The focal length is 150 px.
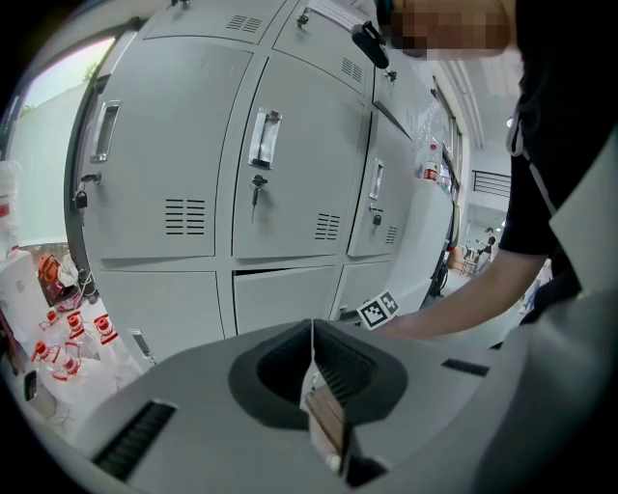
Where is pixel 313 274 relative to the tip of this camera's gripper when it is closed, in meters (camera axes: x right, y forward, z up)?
(0.003, 0.252, -0.014)

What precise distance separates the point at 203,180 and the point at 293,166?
0.163m

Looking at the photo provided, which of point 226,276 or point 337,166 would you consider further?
point 337,166

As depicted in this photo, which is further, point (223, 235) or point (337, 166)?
point (337, 166)

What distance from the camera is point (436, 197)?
0.499 meters

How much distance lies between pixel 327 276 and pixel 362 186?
0.262 metres

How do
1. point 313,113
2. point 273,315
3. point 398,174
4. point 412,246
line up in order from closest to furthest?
1. point 313,113
2. point 273,315
3. point 398,174
4. point 412,246

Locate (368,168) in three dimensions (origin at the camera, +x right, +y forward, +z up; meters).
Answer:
(0.156, 0.341, 0.210)

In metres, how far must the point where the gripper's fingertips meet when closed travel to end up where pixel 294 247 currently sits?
0.217

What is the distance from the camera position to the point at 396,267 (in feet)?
1.930

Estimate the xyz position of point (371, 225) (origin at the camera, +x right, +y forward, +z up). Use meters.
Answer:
(0.180, 0.402, 0.066)

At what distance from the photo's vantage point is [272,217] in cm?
27.0

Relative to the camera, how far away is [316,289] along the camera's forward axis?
38.7cm

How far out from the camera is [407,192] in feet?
1.556

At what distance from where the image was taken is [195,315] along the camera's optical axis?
25.3 cm

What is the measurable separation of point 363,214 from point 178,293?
18.32 inches

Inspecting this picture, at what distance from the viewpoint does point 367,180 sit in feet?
1.139

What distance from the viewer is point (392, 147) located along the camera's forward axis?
1.186ft

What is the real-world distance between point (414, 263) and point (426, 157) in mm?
537

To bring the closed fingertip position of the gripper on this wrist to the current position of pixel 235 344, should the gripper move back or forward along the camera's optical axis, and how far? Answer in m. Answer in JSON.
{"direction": "back", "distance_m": 0.046}

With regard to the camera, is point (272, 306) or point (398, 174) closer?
point (272, 306)

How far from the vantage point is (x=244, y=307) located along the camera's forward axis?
0.900ft

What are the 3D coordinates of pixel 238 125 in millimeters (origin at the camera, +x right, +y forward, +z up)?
(-121, 193, 210)

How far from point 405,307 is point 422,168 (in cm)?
70.8

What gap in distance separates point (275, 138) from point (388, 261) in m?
0.561

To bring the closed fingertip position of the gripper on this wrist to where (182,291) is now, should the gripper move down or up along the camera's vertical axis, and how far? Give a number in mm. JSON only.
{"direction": "down", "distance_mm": 34}

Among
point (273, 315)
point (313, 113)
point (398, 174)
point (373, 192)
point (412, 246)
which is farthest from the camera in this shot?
point (412, 246)
